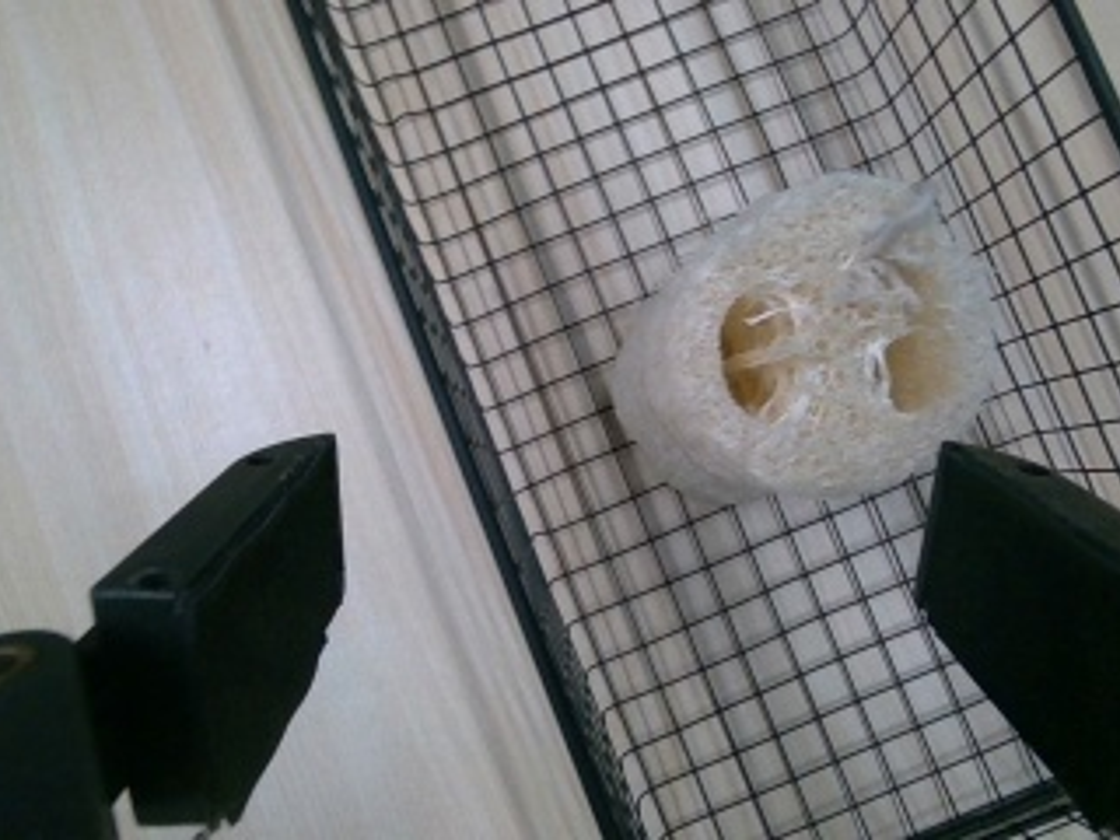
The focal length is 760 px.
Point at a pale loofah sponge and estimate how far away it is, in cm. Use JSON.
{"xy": [799, 372], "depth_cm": 14.4}
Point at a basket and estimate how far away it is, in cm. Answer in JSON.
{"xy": [565, 131], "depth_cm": 23.0}
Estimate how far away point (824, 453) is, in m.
0.14
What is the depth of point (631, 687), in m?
0.22
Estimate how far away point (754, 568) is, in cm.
21.9
